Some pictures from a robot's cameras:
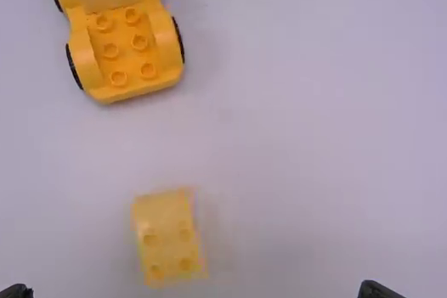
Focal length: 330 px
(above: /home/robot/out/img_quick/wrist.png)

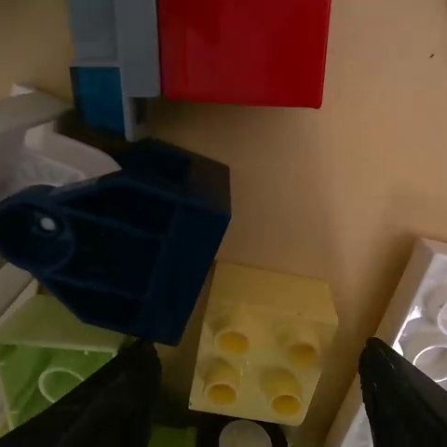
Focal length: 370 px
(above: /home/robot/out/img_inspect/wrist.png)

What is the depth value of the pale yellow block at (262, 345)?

0.090 m.

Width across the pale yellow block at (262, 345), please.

0.031 m.

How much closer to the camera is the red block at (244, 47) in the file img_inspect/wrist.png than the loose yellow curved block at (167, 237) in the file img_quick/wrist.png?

0.109 m.

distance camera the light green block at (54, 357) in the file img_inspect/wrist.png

0.086 m.

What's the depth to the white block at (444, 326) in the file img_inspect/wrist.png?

0.099 m.

